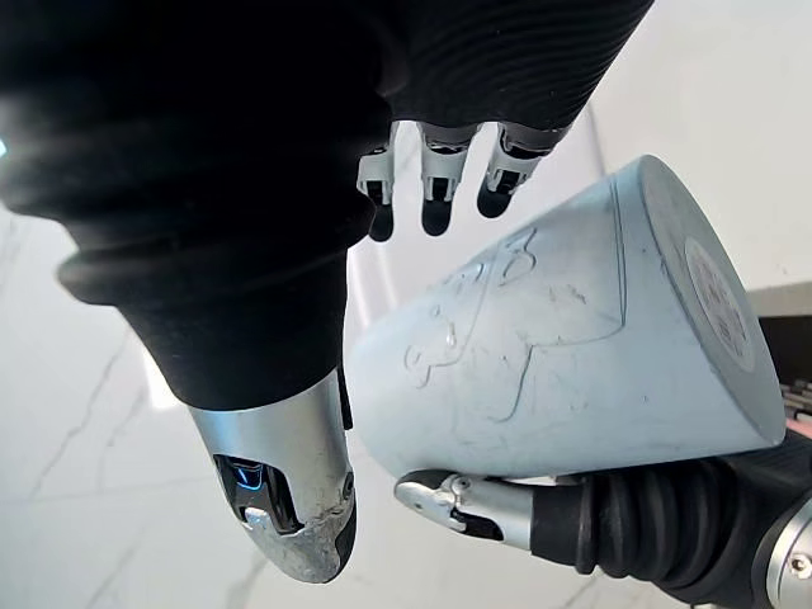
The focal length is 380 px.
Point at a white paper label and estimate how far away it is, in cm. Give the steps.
Pixel: (723, 311)
Edges: (687, 240), (752, 369)
Span in the image = √((752 - 687)² + (369 - 240)²) = 144 px
True span ≈ 3.7 cm
Depth = focal length · true span / span in the image = 380 · 3.7 / 144 = 9.8 cm
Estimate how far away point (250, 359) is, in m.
0.060
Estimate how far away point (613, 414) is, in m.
0.095
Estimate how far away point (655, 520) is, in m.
0.108
